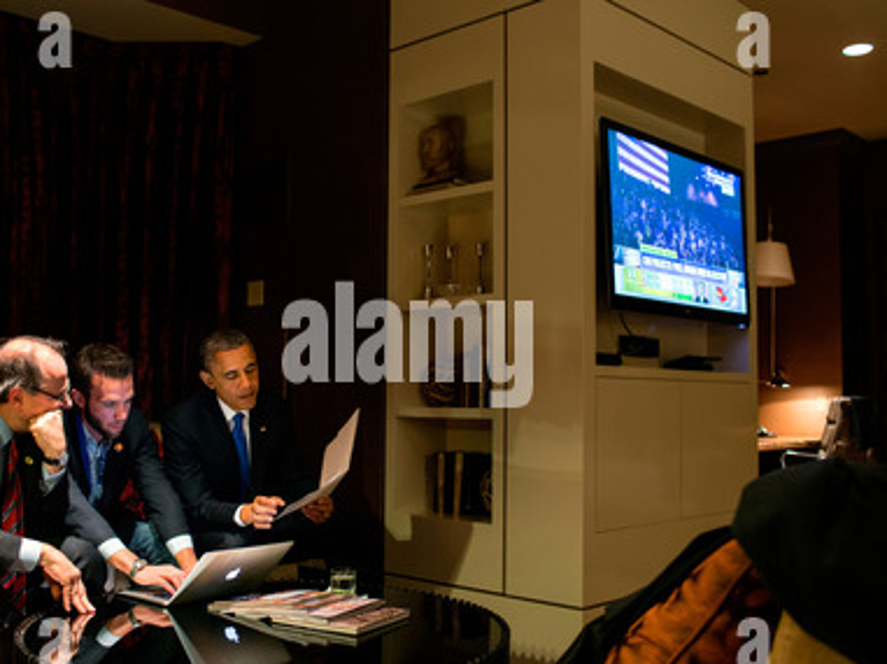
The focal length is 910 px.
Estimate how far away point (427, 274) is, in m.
3.487
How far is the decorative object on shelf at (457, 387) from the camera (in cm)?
327.6
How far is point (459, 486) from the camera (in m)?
3.256
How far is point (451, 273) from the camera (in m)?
3.448
